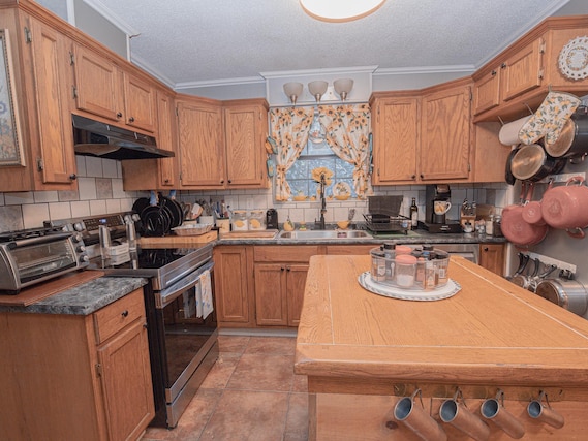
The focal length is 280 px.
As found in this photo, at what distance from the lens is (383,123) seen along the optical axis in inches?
105

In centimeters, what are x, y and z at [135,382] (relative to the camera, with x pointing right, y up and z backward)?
(-81, -84, -143)

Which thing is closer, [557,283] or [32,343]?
[32,343]

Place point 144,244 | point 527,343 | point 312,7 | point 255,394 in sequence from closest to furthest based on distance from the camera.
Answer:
point 527,343
point 312,7
point 255,394
point 144,244

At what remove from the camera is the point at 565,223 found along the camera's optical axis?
5.50 ft

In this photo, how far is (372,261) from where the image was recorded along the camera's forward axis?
1204 millimetres

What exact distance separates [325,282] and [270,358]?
139 centimetres

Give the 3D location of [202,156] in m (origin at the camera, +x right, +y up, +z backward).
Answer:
(-0.91, 0.64, -2.76)

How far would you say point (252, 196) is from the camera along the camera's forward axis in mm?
3148

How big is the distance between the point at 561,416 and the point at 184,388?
1807 millimetres

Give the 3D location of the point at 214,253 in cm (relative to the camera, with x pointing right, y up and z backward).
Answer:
(-74, -31, -257)

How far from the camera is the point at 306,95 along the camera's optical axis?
3.02m

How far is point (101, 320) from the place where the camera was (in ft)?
4.01

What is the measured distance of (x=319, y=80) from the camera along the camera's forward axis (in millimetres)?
2968

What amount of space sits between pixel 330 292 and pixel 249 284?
159 cm

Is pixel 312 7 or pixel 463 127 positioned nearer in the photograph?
pixel 312 7

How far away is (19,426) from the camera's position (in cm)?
128

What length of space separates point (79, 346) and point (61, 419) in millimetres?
376

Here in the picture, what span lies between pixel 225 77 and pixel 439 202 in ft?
8.56

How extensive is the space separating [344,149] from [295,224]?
993 millimetres

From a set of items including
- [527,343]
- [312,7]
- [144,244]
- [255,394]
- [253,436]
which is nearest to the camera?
[527,343]

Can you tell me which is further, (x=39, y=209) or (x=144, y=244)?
(x=144, y=244)

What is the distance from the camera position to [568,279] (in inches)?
70.4
